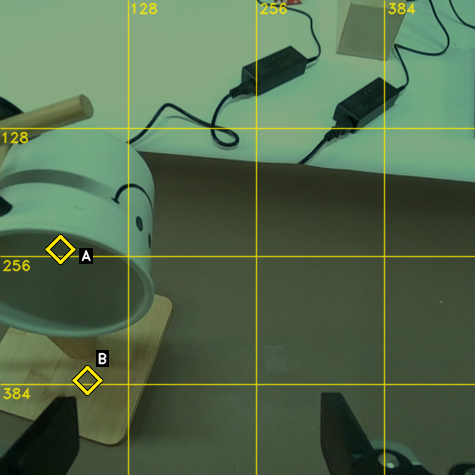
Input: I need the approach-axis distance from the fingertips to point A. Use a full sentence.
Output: The forward offset of point A from the gripper's fingertips along the approach axis is 83 mm.
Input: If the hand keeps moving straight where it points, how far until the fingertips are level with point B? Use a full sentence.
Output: For the fingertips to be even with point B, the arm must advance 246 mm.
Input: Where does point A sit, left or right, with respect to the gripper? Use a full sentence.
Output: Horizontally, point A is offset from the gripper to the left.
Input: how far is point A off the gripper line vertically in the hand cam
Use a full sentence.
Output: According to the wrist camera, point A sits relative to the claw's center line at 54 mm up.
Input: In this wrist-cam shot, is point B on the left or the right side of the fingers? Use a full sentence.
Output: Relative to the gripper, point B is on the left.
